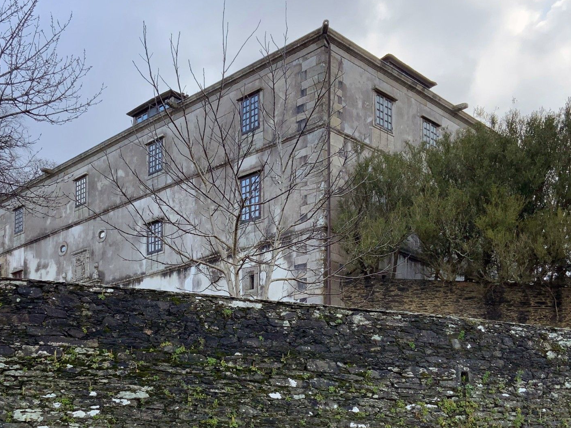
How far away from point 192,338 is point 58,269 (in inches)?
779

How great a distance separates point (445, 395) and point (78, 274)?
60.4ft

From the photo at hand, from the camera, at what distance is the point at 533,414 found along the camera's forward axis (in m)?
9.21

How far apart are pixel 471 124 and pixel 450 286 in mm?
7495

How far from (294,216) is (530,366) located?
899 centimetres

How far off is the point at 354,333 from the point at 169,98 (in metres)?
15.6

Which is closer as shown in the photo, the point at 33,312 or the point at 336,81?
the point at 33,312

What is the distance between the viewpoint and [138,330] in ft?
24.5

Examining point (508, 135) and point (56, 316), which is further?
point (508, 135)

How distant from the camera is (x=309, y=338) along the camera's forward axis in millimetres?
8282

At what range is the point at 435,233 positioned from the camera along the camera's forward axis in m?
17.3

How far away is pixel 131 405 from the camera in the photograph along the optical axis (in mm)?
6993

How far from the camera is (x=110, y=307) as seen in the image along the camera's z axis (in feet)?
24.4

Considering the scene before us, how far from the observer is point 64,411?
667cm

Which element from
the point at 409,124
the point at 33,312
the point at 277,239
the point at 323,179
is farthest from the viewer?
the point at 409,124

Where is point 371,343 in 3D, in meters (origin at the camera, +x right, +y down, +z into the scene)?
(1.01, 1.53, 8.62)

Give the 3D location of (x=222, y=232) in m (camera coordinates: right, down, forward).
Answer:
(-1.61, 0.48, 18.56)

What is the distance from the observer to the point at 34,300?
708 centimetres

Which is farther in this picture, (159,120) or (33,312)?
(159,120)

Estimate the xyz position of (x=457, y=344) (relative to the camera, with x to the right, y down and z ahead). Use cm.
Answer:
(212, 162, 912)

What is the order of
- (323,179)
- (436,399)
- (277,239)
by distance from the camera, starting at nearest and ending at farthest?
(436,399), (277,239), (323,179)

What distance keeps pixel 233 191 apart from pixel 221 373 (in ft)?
21.2

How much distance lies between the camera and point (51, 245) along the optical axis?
2674cm
